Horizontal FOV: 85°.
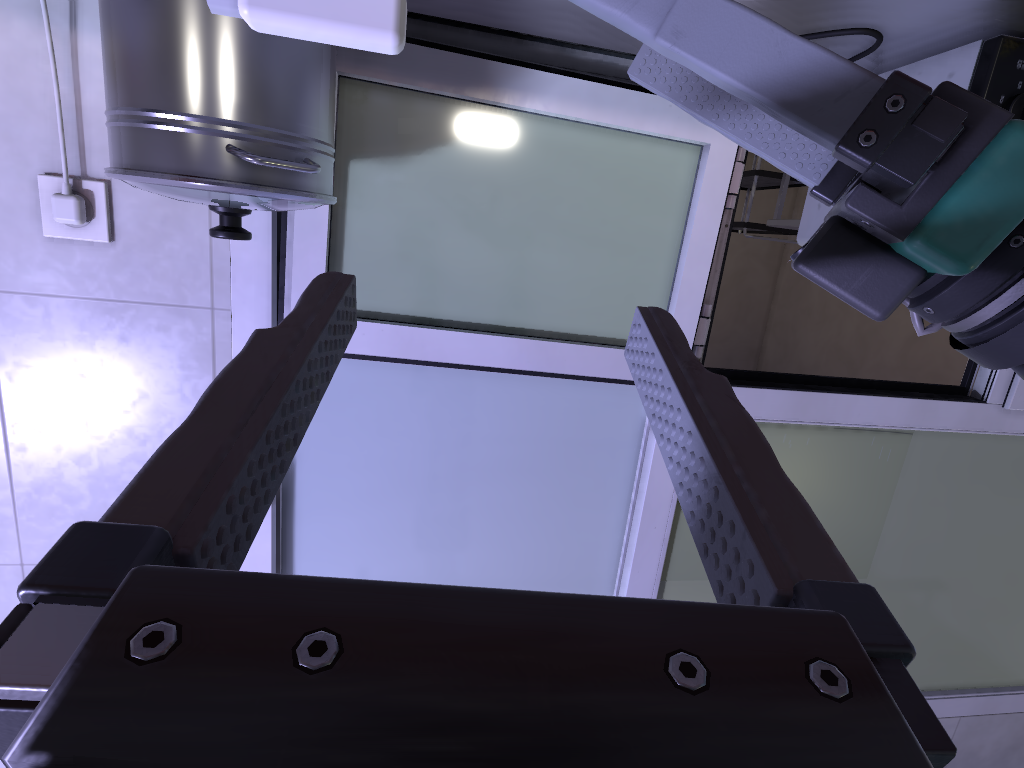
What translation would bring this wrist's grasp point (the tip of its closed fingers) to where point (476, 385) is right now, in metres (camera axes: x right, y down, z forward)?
(-0.059, 0.023, 0.849)

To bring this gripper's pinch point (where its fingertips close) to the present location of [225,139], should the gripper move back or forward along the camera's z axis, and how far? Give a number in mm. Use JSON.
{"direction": "forward", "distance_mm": 336}

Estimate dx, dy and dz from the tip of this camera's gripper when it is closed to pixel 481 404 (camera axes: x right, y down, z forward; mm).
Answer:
(-51, 58, 861)

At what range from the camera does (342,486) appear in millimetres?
1025

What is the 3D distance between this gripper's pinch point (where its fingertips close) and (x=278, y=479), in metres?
0.081

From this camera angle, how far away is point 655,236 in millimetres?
912

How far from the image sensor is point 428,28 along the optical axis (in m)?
0.810

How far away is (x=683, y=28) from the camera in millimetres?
163

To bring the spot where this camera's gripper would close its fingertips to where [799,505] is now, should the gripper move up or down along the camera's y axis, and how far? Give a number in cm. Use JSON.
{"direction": "down", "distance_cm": 4.1}

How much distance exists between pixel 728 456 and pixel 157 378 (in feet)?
3.196

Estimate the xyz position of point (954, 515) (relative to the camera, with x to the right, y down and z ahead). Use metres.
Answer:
(1.010, 0.300, 1.283)

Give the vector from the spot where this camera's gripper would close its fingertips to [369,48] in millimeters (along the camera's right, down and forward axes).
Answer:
(-60, -133, 89)

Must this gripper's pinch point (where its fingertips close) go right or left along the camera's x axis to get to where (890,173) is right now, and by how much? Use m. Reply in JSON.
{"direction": "right", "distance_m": 0.106}

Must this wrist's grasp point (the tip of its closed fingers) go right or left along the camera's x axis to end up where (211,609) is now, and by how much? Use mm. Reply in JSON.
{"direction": "left", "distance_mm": 25}

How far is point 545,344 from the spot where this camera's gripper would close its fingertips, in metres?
0.740

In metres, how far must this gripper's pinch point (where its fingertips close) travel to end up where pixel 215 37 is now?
0.485

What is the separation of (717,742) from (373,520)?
1.064 m

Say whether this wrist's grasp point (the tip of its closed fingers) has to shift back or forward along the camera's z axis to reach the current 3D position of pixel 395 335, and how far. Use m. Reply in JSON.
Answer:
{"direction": "forward", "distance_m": 0.690}

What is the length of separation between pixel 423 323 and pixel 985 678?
5.632 feet

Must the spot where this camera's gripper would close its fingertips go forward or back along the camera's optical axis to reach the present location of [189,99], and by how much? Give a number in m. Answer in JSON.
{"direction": "forward", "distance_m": 0.320}
